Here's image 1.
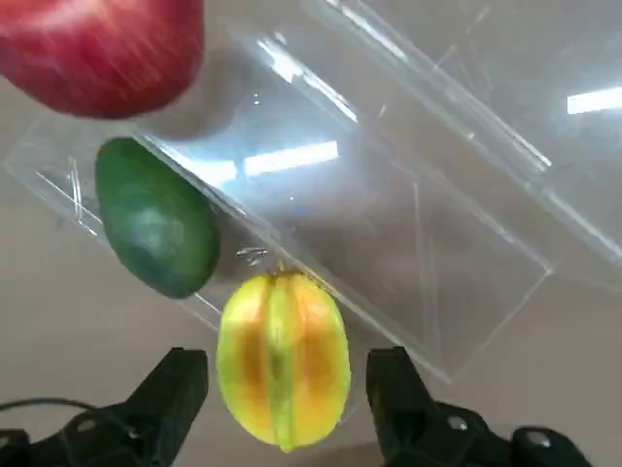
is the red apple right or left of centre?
left

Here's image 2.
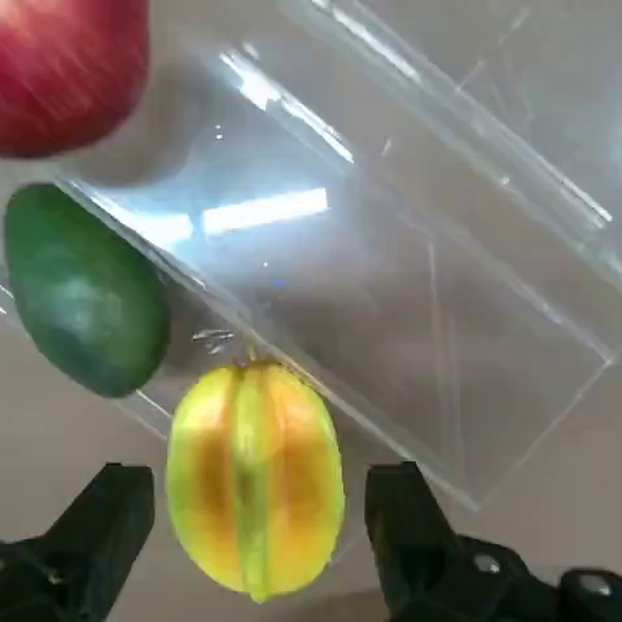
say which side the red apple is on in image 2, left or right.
left

